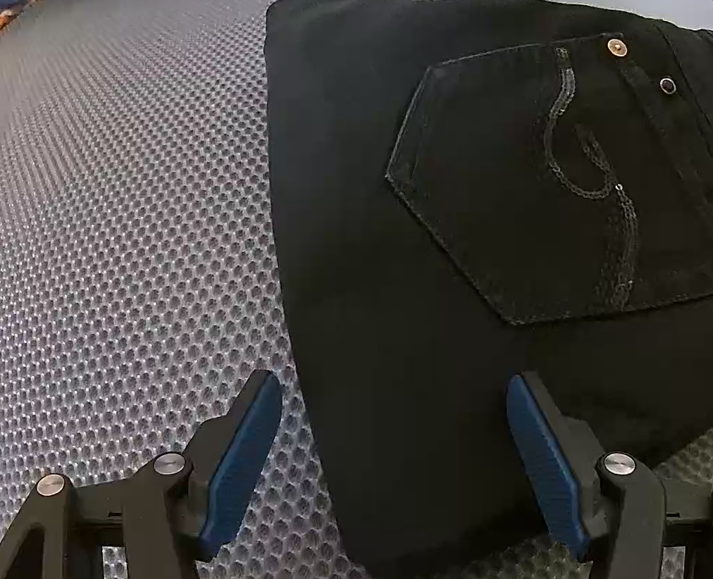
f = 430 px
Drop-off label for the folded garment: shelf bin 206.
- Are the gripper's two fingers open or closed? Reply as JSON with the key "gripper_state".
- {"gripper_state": "open"}
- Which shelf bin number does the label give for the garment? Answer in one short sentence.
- The label gives shelf bin 206.
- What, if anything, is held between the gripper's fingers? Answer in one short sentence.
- The gripper isn't holding anything.
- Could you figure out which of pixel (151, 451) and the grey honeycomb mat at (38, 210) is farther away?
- The grey honeycomb mat at (38, 210).
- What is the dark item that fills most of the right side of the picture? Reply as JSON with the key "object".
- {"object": "black jeans"}
